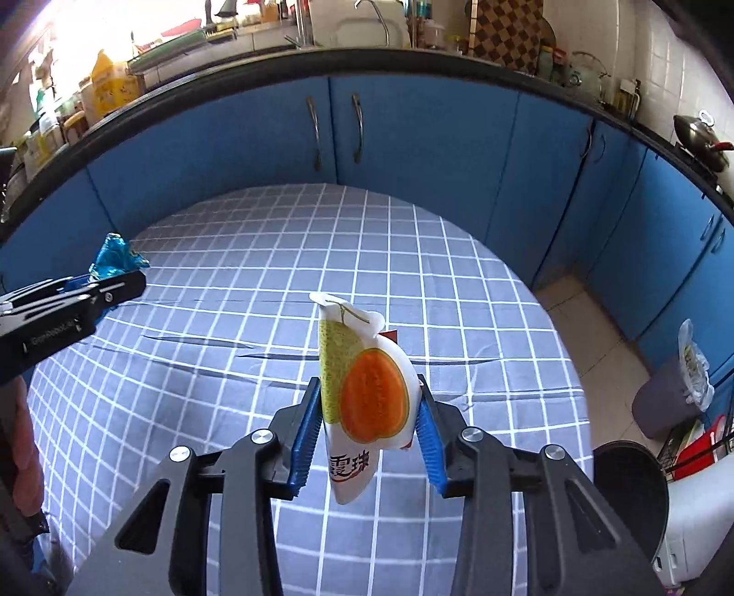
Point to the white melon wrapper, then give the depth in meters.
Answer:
(367, 404), 0.103 meters

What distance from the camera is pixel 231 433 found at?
0.480 ft

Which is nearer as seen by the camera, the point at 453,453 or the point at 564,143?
the point at 453,453

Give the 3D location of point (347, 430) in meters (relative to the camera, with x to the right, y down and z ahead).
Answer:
(-0.007, 0.044, 0.098)

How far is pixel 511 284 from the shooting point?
0.708 feet

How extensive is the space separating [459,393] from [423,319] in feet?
0.194

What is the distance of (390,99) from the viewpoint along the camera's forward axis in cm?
32.6

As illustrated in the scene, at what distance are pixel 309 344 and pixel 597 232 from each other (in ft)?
4.073

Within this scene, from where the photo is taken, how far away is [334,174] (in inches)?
15.49

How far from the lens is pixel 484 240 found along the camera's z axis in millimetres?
655

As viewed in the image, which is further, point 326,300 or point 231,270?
point 231,270

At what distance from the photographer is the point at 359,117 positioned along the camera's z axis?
32.0cm

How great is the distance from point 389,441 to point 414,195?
461mm

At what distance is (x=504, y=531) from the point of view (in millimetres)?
40

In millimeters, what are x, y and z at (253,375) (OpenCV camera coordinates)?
(-74, 42, 171)

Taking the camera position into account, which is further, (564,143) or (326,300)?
(564,143)

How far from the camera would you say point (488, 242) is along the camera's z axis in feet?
2.182

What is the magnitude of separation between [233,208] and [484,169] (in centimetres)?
46.6
